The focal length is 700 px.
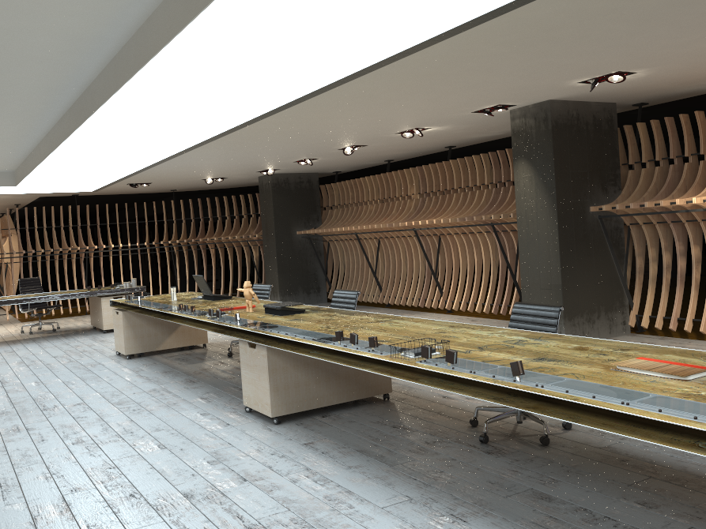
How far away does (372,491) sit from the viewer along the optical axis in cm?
393

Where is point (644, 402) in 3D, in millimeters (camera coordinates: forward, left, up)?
(2583, -1059, -500)

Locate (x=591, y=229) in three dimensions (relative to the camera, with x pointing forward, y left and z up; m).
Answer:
(8.19, -2.77, 0.41)

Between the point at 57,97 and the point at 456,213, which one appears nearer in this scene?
the point at 57,97

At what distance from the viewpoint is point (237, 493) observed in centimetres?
404

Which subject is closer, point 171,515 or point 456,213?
point 171,515

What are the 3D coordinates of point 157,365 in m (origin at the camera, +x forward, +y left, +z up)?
(8.52, 2.38, -1.23)

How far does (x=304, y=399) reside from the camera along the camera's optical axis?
220 inches

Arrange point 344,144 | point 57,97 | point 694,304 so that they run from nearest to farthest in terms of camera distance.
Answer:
point 57,97 → point 694,304 → point 344,144

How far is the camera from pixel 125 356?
9.40 meters

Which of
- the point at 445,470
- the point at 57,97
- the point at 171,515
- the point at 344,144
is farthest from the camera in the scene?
the point at 344,144

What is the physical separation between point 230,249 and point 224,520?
517 inches

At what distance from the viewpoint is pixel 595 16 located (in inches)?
185

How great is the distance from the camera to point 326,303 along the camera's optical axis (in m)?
14.7

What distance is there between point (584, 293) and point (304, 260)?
7.54 metres

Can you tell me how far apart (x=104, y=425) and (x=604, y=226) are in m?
5.87

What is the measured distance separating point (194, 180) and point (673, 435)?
43.2ft

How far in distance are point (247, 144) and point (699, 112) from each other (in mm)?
5643

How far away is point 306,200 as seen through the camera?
14718 millimetres

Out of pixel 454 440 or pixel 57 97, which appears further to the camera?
pixel 57 97

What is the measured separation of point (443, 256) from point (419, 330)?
7.22m

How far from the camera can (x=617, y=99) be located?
26.9ft

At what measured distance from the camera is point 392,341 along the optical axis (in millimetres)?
4389
